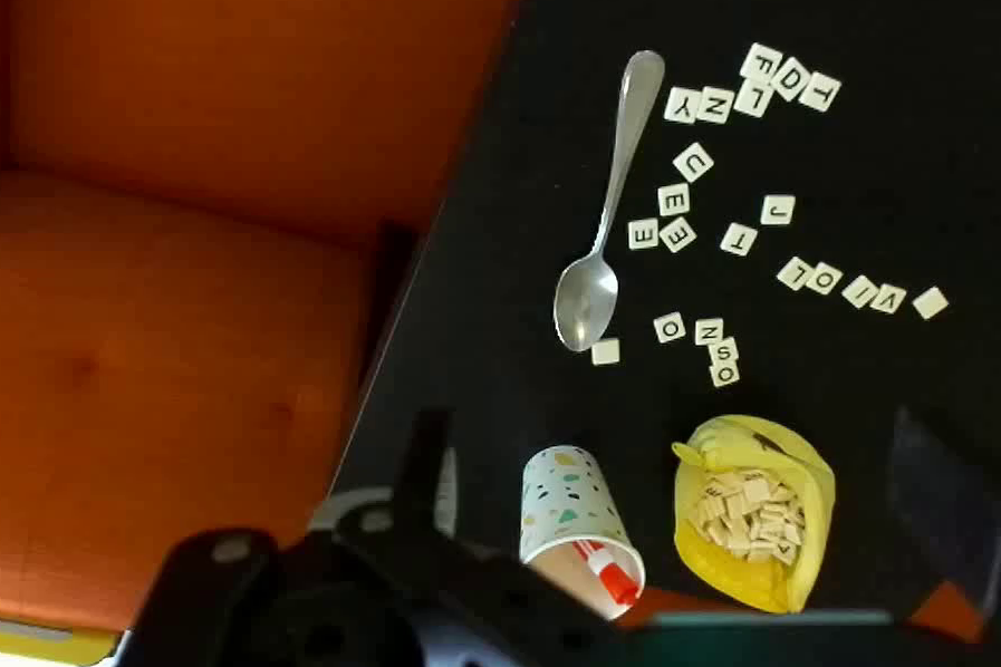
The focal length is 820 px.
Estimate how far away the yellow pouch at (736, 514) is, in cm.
59.8
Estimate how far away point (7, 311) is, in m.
0.776
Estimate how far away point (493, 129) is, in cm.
49.1
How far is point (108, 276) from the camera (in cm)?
83.3
